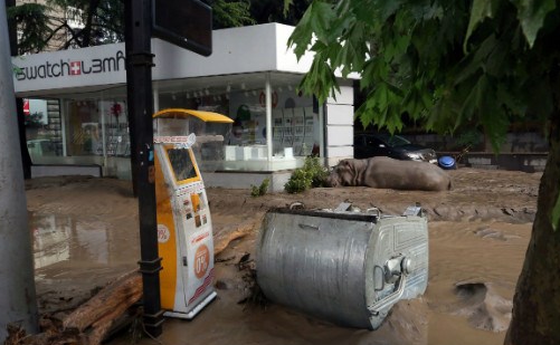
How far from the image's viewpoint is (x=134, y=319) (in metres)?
3.91

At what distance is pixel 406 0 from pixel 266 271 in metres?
2.63

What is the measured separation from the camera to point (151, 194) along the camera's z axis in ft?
12.4

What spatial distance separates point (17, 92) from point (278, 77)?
9.03 metres

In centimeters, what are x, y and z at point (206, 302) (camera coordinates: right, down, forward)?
(-67, 118, 438)

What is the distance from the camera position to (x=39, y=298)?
501 cm

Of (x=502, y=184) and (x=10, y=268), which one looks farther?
(x=502, y=184)

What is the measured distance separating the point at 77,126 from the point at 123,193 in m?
6.83

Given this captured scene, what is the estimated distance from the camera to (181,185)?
13.4 ft

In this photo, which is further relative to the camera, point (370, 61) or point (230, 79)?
point (230, 79)

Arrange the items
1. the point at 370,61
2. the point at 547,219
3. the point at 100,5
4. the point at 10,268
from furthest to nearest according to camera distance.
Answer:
the point at 100,5 → the point at 10,268 → the point at 370,61 → the point at 547,219

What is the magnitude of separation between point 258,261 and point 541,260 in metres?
2.28

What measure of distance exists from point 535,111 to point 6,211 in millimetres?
3441

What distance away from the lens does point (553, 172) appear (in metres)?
2.07

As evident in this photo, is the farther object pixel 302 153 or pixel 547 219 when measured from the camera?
pixel 302 153

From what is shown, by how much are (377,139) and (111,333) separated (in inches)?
573

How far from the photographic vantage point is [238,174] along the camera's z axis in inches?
460

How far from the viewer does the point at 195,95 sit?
13.9 metres

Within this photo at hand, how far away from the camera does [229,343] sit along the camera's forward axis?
148 inches

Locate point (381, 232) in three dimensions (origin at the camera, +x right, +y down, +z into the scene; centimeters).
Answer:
(73, 43, 338)

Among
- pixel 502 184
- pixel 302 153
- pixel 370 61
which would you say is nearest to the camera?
pixel 370 61

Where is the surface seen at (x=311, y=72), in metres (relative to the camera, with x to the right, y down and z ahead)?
(0.19, -0.60, 2.88)

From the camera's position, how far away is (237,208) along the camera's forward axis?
9853 millimetres
